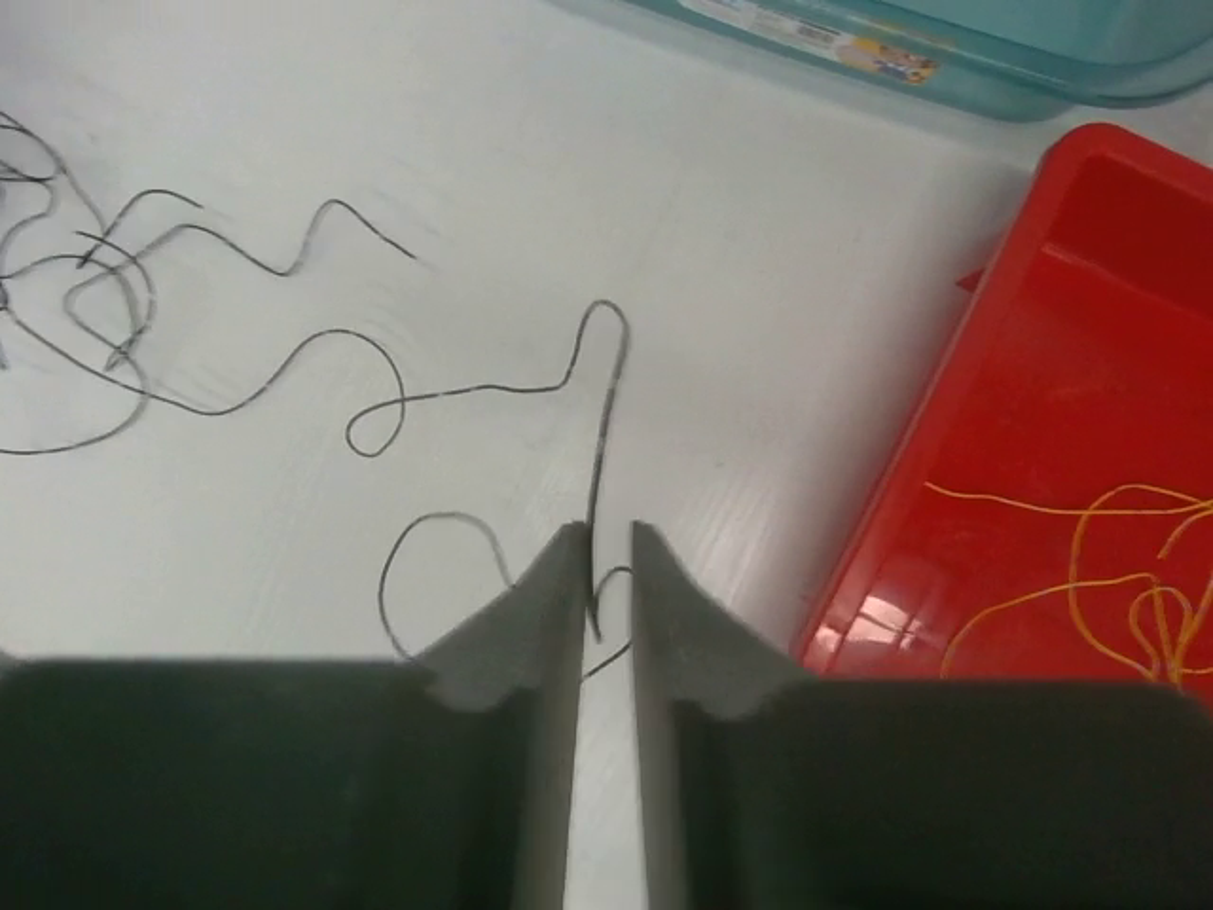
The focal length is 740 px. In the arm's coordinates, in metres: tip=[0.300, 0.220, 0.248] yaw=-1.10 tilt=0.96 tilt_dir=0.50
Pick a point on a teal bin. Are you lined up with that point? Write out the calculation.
Teal bin: at (995, 57)
Spot straight below the gripper: (633, 521)
Error right in the image ≈ 0.158 m
Error up in the image ≈ 0.199 m
Image right, in the arm's axes = (cos(yaw), sin(yaw)) = (cos(-1.10), sin(-1.10)) = (0.454, -0.891)
Image up, in the arm's axes = (-sin(yaw), cos(yaw)) = (0.891, 0.454)
Move = error right · image right + error up · image up = 0.158 · (0.454, -0.891) + 0.199 · (0.891, 0.454) = (0.249, -0.050) m
Target = tip + move = (0.300, 0.220) + (0.249, -0.050) = (0.549, 0.170) m
Length of the move = √(0.249² + (-0.050)²) = 0.254 m
Lined up (within 0.02 m)? 0.254 ≥ 0.02, so no
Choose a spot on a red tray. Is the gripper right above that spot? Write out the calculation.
Red tray: at (1071, 389)
Spot straight below the gripper: (633, 521)
Error right in the image ≈ 0.224 m
Error up in the image ≈ 0.065 m
Image right, in the arm's axes = (cos(yaw), sin(yaw)) = (cos(-1.10), sin(-1.10)) = (0.454, -0.891)
Image up, in the arm's axes = (-sin(yaw), cos(yaw)) = (0.891, 0.454)
Move = error right · image right + error up · image up = 0.224 · (0.454, -0.891) + 0.065 · (0.891, 0.454) = (0.160, -0.170) m
Target = tip + move = (0.300, 0.220) + (0.160, -0.170) = (0.460, 0.050) m
Length of the move = √(0.160² + (-0.170)²) = 0.233 m
Lined up (within 0.02 m)? 0.233 ≥ 0.02, so no
